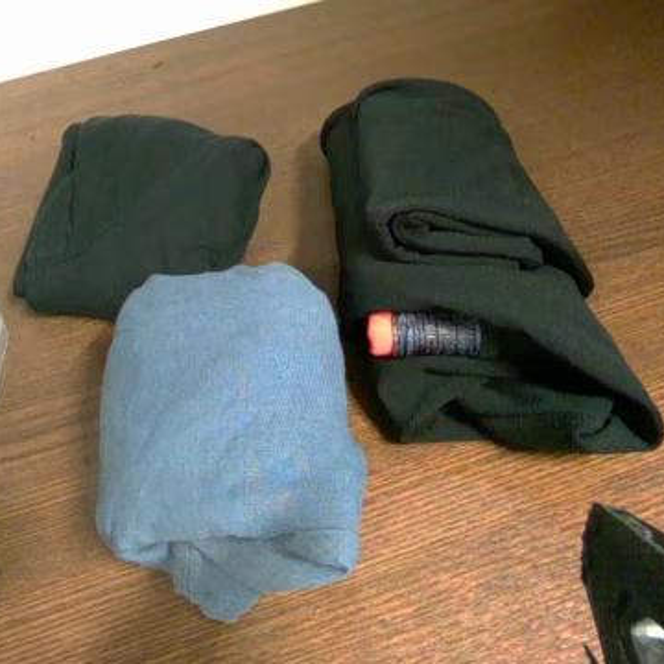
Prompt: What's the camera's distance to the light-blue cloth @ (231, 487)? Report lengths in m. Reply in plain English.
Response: From the viewpoint of this photo, the light-blue cloth @ (231, 487) is 0.183 m away.

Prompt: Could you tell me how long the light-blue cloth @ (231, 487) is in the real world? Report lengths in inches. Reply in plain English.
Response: The object referred to as the light-blue cloth @ (231, 487) is roughly 5.0 in long.

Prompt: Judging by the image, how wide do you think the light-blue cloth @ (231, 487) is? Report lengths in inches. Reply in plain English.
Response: The light-blue cloth @ (231, 487) measures 3.5 in across.

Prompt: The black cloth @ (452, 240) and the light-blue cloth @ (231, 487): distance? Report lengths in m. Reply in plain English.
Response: The distance from the black cloth @ (452, 240) to the light-blue cloth @ (231, 487) is 0.148 m.

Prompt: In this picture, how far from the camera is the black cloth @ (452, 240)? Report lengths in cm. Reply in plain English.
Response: From the lens, the black cloth @ (452, 240) is about 25.9 cm away.

